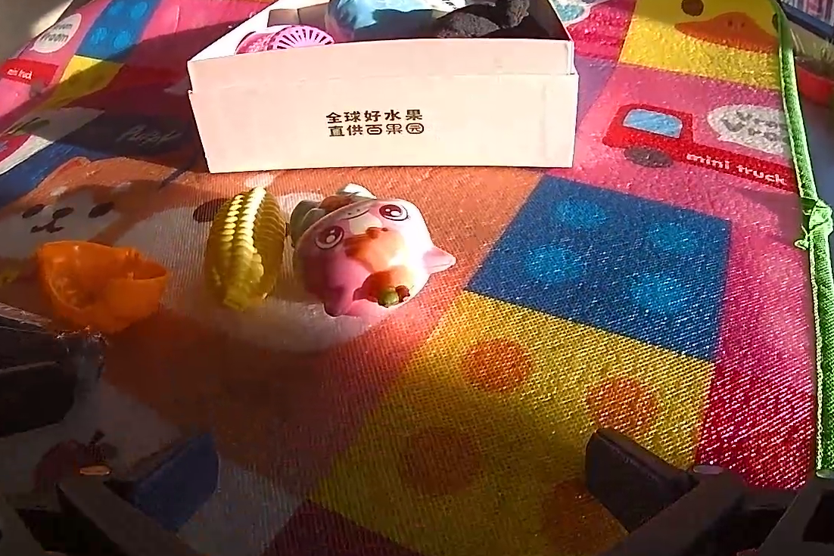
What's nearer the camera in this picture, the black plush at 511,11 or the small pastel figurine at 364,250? the small pastel figurine
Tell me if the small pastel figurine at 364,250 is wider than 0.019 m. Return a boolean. true
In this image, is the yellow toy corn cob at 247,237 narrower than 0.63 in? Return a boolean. false
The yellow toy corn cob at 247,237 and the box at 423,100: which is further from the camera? the box
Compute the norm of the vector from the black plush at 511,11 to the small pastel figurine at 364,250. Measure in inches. approx. 7.0 in
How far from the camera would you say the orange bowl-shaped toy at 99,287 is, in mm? approx. 195 mm
